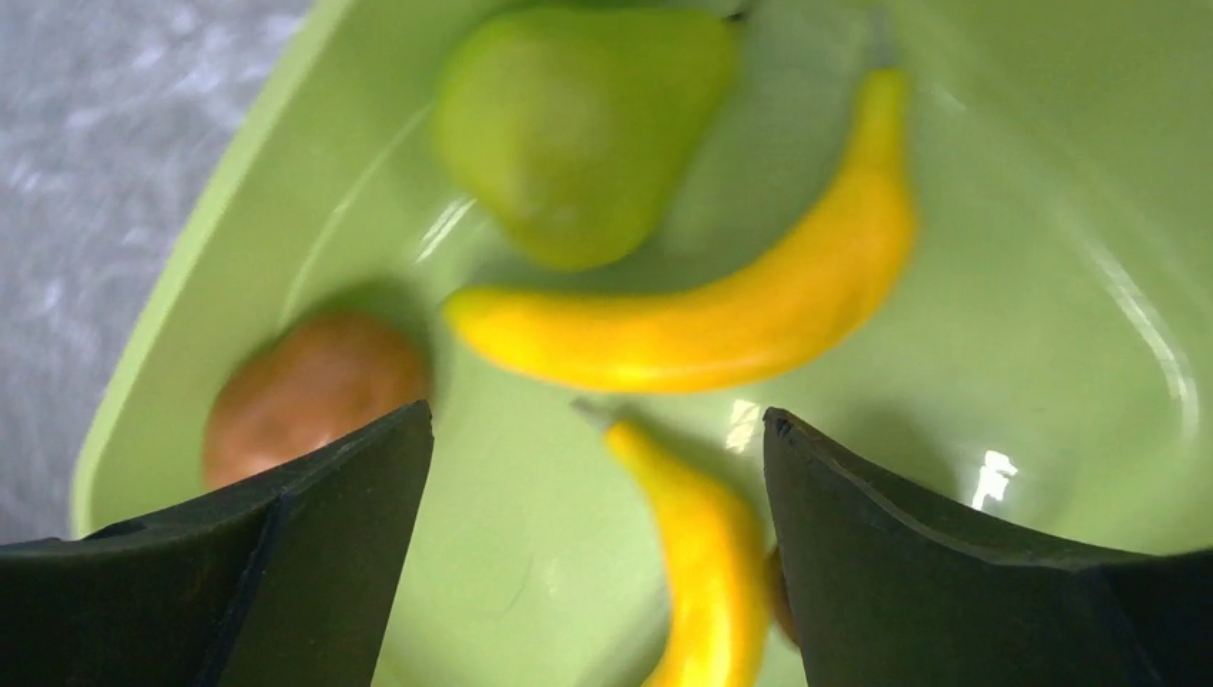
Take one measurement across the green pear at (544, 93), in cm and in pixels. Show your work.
Actual span: about 6.7 cm
Edges: (456, 48), (686, 168)
Apparent span = sqrt((686 - 456)^2 + (168 - 48)^2) = 259 px
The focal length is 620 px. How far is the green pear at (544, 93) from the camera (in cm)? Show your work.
Depth = focal length * actual span / apparent span = 620 * 6.7 / 259 = 16.0 cm
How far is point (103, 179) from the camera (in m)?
0.297
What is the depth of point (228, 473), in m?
0.216
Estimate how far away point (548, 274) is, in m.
0.224
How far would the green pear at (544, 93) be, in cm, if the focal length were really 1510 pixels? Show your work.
Depth = focal length * actual span / apparent span = 1510 * 6.7 / 259 = 39.1 cm
